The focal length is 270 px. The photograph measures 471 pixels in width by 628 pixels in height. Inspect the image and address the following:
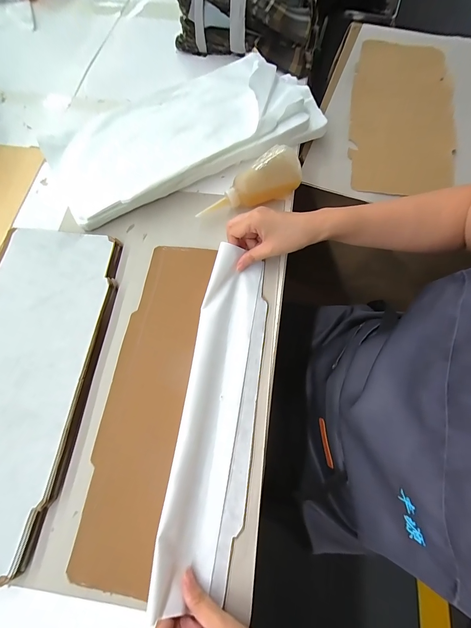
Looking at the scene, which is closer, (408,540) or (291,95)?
(408,540)

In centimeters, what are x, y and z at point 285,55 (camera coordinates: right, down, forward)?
(9.9, -51.0, 54.2)

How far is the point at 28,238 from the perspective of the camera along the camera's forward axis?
0.426 metres

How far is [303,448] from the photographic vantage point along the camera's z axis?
0.568 m

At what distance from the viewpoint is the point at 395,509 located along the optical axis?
0.762ft

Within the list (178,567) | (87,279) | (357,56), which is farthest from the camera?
(357,56)

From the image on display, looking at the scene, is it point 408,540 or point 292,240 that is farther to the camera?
point 292,240

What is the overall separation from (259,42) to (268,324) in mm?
569

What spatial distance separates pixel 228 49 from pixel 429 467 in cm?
75.2

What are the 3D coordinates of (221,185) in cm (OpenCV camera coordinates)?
(-2.4, -22.3, 47.8)

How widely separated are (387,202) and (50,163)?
0.518 m

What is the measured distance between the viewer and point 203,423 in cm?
34.3

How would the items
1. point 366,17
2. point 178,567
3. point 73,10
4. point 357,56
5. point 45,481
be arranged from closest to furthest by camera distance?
point 178,567 → point 45,481 → point 357,56 → point 73,10 → point 366,17

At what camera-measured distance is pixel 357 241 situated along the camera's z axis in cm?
38.6

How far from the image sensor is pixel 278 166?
413 millimetres

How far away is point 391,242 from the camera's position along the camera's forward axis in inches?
15.11

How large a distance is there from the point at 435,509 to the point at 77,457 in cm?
36.9

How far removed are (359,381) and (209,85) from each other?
1.748 feet

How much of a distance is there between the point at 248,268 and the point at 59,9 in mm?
831

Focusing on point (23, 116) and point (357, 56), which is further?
point (357, 56)

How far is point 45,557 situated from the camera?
0.309 meters

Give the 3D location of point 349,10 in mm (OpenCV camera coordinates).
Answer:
(456, -1220, 1104)

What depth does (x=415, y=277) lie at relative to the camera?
2.376 feet
